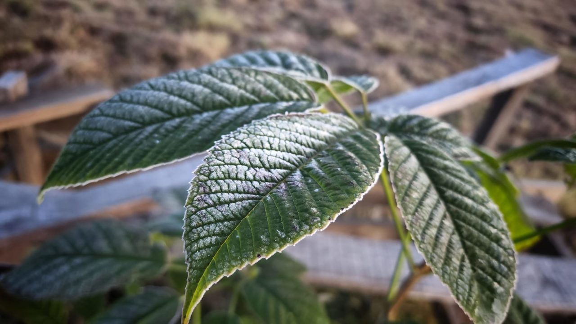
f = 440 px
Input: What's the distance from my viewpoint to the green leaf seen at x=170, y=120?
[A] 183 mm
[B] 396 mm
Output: A
